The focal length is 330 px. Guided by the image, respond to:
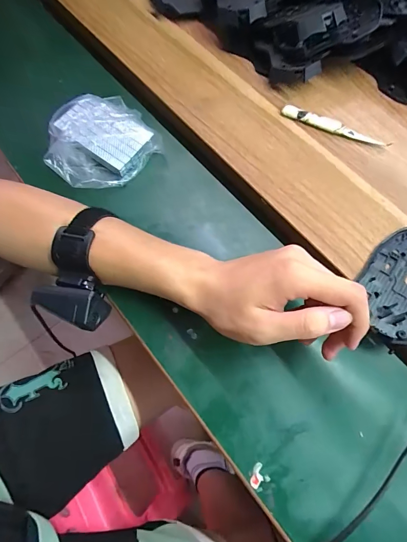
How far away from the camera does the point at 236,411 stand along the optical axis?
298 mm

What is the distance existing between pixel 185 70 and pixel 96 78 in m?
0.115

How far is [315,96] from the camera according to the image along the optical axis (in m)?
0.375

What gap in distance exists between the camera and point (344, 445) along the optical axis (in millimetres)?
282

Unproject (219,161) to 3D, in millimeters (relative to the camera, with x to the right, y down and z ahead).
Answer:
(17, -118, 357)

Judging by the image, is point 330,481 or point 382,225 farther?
point 382,225

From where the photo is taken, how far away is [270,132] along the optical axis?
1.192 ft

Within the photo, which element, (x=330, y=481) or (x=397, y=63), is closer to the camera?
(x=330, y=481)

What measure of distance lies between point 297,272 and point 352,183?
16.8 cm

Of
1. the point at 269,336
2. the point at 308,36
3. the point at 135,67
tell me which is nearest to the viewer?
the point at 269,336

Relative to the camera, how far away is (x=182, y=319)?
1.062ft

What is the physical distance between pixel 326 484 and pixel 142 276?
23.1cm

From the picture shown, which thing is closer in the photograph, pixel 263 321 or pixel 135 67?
pixel 263 321

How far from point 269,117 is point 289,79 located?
52 mm

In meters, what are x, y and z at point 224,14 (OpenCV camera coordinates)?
(0.024, -0.286, 0.370)

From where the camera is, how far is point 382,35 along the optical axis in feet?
1.180

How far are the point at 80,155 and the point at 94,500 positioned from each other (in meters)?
0.530

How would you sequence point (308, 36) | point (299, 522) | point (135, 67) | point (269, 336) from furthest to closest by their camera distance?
point (135, 67), point (308, 36), point (299, 522), point (269, 336)

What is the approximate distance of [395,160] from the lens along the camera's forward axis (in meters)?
0.346

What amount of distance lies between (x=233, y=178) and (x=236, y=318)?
0.580 ft

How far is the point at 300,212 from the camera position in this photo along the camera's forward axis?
1.086 feet

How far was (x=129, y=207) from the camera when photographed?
366 millimetres

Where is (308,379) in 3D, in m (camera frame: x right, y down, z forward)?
(0.096, 0.099, 0.303)
